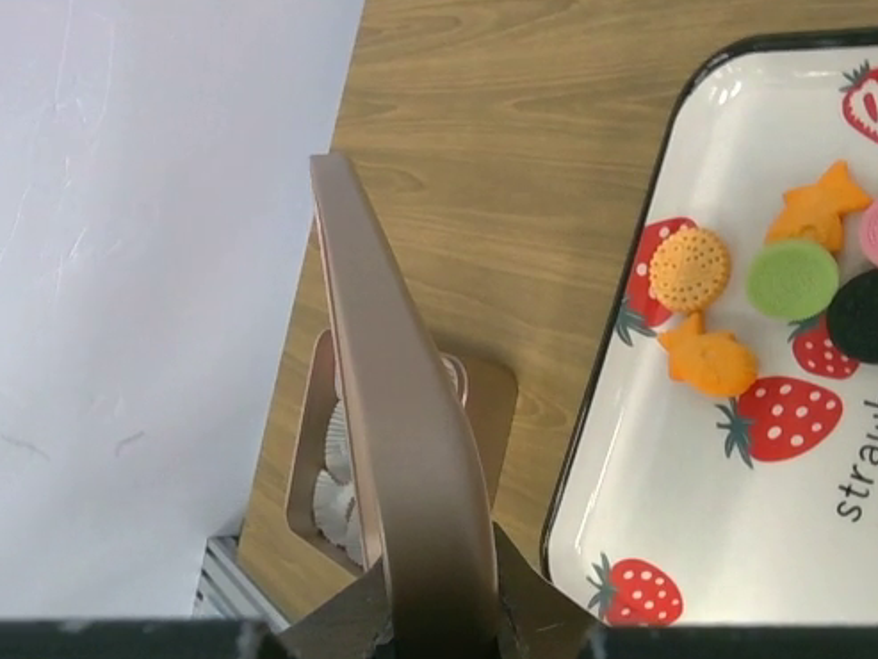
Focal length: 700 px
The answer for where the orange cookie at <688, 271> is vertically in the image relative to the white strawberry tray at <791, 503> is up.
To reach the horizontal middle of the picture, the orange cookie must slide left.
